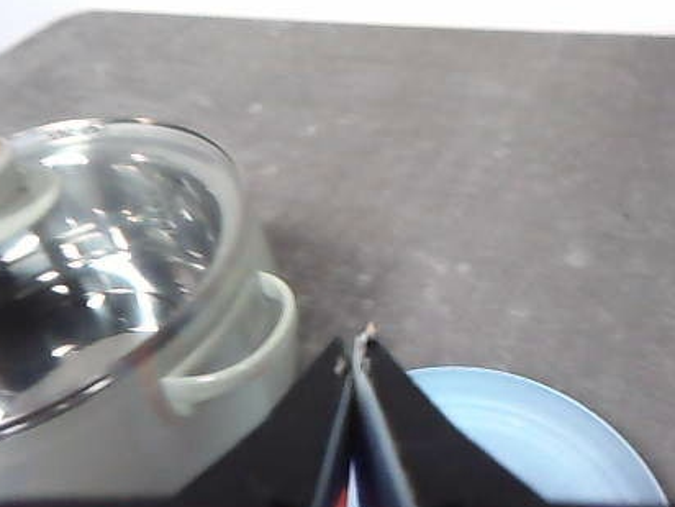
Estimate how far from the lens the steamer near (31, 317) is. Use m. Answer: 0.469 m
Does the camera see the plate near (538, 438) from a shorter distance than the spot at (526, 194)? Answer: Yes
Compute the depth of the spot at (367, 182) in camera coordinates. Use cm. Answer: 60.8 cm
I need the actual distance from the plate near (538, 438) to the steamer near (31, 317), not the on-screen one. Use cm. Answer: 31.1 cm
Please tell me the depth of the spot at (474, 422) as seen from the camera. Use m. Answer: 0.411 m
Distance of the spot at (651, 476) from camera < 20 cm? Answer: No
